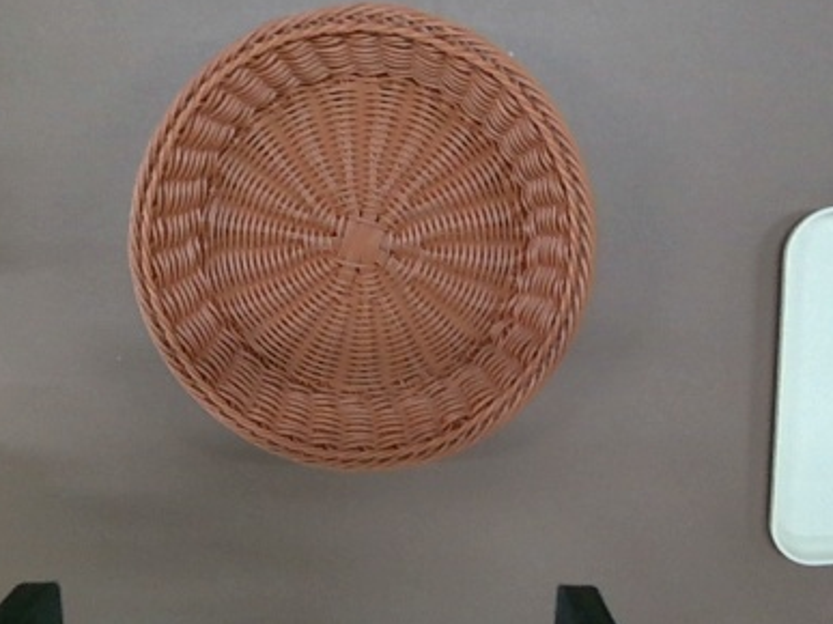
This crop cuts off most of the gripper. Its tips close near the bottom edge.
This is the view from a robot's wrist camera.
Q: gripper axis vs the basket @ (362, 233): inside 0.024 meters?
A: No
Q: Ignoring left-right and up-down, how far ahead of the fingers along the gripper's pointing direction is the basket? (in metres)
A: Roughly 0.418 meters.
